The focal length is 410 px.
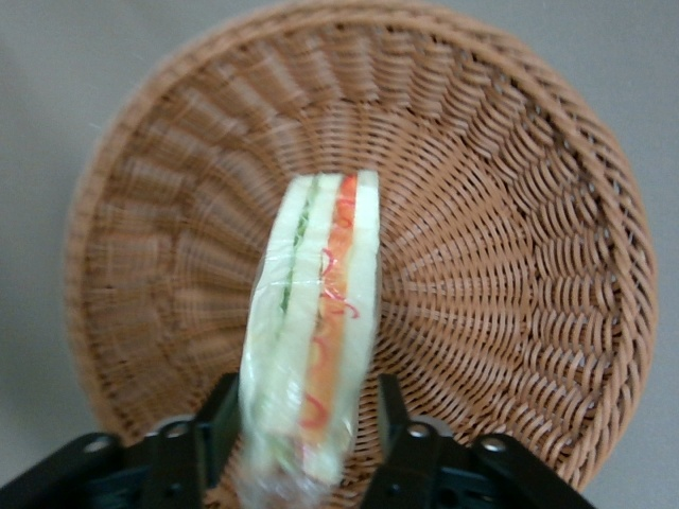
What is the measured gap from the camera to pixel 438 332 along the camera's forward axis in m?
0.24

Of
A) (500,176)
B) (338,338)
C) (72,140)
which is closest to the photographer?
(338,338)

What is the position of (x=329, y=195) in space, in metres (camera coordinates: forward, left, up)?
(0.186, 0.006, 0.029)

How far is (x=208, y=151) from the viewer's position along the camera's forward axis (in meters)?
0.24

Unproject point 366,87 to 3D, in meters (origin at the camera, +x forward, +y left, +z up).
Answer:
(0.222, -0.013, 0.093)

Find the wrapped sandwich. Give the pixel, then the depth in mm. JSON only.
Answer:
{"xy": [318, 308], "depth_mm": 157}

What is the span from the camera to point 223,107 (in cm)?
22.4

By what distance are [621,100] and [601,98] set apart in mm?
11

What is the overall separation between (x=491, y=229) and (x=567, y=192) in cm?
4.3

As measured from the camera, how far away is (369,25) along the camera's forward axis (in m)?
0.19

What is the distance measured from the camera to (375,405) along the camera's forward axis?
24.7cm

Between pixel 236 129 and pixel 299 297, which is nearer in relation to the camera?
pixel 299 297

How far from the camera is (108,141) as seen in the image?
0.689ft

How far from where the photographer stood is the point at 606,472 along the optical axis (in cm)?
24.6

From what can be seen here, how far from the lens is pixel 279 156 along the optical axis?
0.24 m

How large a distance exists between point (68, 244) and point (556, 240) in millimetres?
256

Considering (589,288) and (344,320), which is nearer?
(344,320)

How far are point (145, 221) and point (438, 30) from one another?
18.5cm
